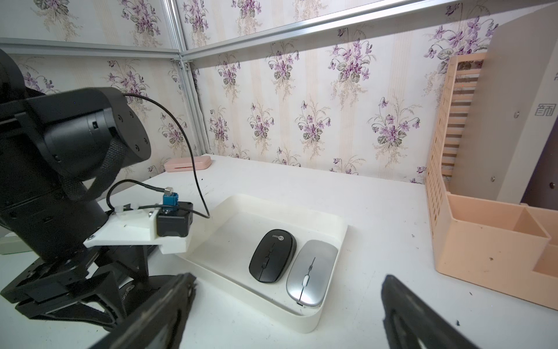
The storage box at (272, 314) has a depth from the camera of 24 cm.
As shown by the wrist cam, the gripper reaches the storage box in aim by moving down.
To bring the tool in line with the storage box, nudge it left.
The arm's lateral step to align the jaws with the silver mouse at (311, 272) is 4 cm to the right.
The separation between the fingertips and the slim black mouse at (272, 255) measures 23 cm.
The silver mouse at (311, 272) lies at roughly 29 cm from the camera.
